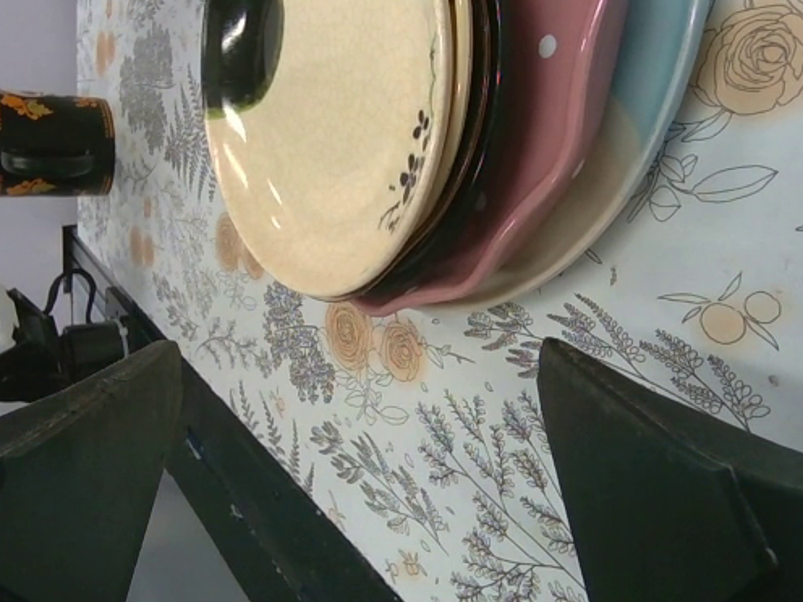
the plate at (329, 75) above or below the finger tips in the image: Above
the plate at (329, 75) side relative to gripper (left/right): Left
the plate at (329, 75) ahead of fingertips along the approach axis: 0.118 m
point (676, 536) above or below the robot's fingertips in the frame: Below
